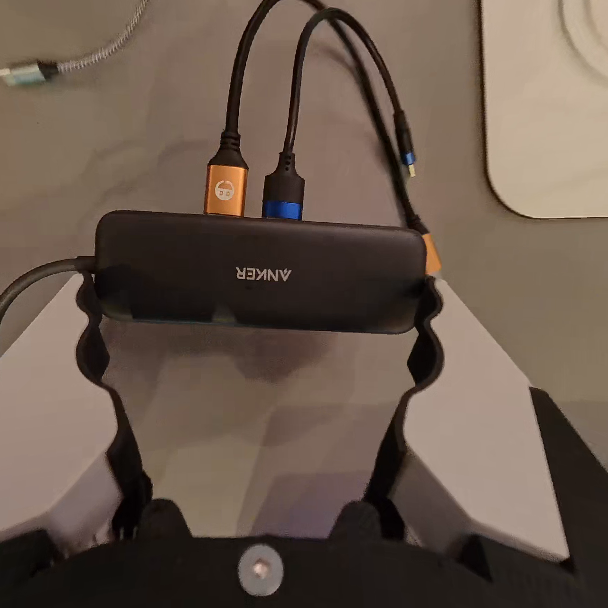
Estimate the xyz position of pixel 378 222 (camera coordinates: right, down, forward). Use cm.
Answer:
(3.8, -4.5, 21.7)

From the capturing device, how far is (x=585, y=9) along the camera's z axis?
229 millimetres

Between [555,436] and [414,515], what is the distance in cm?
3.1

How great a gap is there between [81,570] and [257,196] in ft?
0.607

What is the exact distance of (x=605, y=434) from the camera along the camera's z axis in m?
0.236

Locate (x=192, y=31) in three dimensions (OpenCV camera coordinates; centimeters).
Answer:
(-6.2, -14.7, 20.2)

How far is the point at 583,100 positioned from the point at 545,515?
0.249m

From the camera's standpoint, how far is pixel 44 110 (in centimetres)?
18.7

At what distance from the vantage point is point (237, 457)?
201mm

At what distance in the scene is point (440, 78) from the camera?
0.735ft

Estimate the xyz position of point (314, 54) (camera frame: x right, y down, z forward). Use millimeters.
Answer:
(3, -136, 213)

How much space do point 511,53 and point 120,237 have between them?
232 millimetres

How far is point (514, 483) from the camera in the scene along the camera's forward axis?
0.069 meters

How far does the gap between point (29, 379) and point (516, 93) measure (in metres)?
0.265

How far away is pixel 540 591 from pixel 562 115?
0.250 meters

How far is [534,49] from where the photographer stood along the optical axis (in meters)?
0.229

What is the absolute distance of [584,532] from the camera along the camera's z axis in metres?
0.063

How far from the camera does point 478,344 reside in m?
0.102
